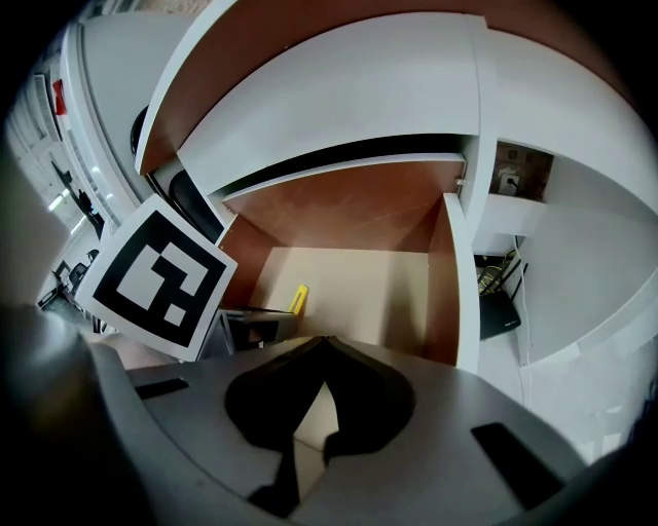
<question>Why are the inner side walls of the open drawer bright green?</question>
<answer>They are reddish-brown, not green.</answer>
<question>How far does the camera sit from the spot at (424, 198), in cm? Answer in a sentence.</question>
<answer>The z-distance from the camera to the spot at (424, 198) is 12.3 centimetres.</answer>
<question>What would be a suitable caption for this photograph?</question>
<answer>A wide-angle view from a gripper looks down into an open drawer of a white cabinet.</answer>
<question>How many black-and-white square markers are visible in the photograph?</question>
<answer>One black-and-white square marker is visible.</answer>
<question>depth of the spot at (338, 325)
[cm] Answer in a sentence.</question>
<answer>In this image, the depth of the spot at (338, 325) is roughly 18.4 centimetres.</answer>
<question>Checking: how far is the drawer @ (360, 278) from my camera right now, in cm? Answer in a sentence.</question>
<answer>Seen from the camera, the drawer @ (360, 278) lies at a depth of 20.4 centimetres.</answer>
